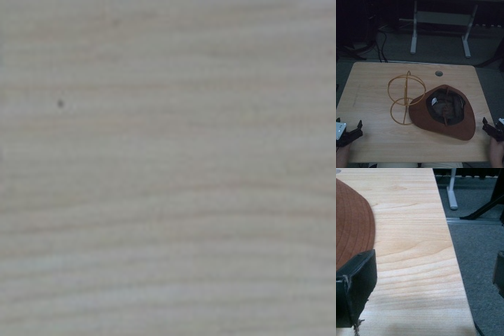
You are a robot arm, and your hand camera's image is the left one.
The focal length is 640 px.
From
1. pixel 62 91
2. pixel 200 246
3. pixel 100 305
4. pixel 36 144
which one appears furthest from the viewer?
pixel 62 91

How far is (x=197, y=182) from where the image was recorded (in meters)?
0.214

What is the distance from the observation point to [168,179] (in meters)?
0.214

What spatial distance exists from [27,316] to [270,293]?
65 millimetres

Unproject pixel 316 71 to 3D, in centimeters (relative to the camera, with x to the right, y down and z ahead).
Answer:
(6.1, -4.0, 28.5)

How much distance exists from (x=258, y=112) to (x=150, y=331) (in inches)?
4.73

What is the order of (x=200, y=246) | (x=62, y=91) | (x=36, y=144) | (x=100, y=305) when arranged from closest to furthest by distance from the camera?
(x=100, y=305)
(x=200, y=246)
(x=36, y=144)
(x=62, y=91)

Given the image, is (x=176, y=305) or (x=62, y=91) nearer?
(x=176, y=305)

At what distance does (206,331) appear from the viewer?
6.35 inches

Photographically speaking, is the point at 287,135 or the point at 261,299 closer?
the point at 261,299

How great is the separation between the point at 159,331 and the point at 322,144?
107 mm

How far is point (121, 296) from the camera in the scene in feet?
0.555

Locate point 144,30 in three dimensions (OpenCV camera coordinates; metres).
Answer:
(-0.012, -0.067, 0.315)

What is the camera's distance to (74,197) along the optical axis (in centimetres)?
20.3

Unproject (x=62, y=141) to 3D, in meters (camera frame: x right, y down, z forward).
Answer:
(-0.039, -0.010, 0.230)

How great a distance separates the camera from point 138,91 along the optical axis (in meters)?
0.265

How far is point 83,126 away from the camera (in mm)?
240

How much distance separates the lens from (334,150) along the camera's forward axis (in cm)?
23.4

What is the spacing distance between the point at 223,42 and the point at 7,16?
4.40 inches

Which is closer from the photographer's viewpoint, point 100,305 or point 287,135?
point 100,305

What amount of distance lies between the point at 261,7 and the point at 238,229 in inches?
7.17

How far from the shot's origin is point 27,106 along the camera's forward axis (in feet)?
0.821

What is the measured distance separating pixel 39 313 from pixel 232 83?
147mm
